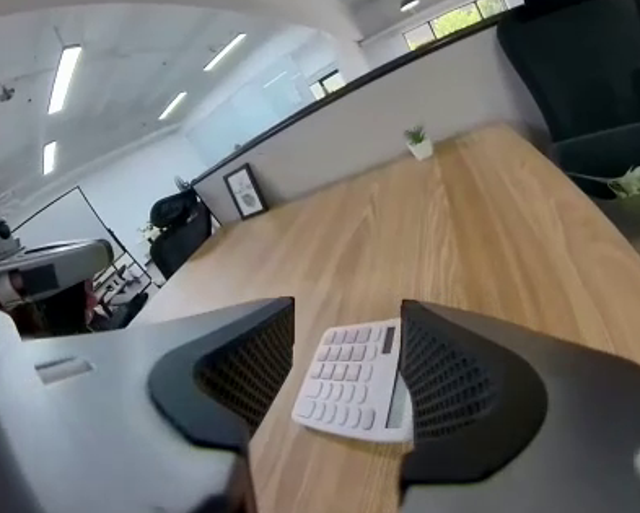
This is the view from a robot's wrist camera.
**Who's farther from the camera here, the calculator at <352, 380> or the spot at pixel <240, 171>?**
the spot at pixel <240, 171>

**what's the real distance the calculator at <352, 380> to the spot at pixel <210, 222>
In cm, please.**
138.5cm

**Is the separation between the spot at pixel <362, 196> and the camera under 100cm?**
yes

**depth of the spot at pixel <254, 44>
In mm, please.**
3981mm

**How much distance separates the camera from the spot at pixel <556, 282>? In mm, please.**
199mm

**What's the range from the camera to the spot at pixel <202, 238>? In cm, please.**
132.4cm

